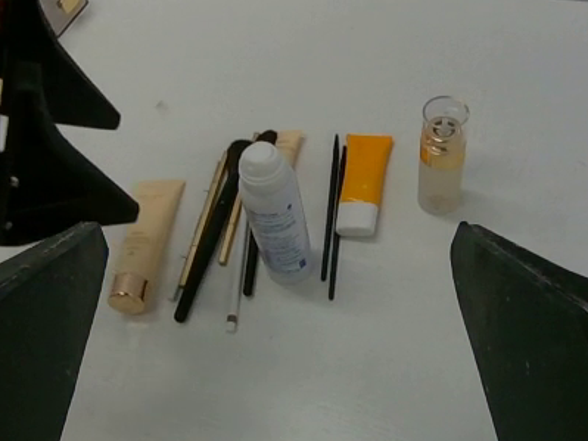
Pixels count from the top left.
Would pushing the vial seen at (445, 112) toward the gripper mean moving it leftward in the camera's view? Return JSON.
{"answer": "yes"}
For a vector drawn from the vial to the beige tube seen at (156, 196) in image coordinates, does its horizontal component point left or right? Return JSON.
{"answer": "left"}
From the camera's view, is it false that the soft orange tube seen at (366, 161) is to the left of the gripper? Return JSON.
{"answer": "yes"}
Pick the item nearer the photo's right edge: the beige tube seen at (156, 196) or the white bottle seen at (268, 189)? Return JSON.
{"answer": "the white bottle"}
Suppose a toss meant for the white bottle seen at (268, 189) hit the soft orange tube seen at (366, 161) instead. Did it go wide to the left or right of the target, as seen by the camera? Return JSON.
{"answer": "right"}
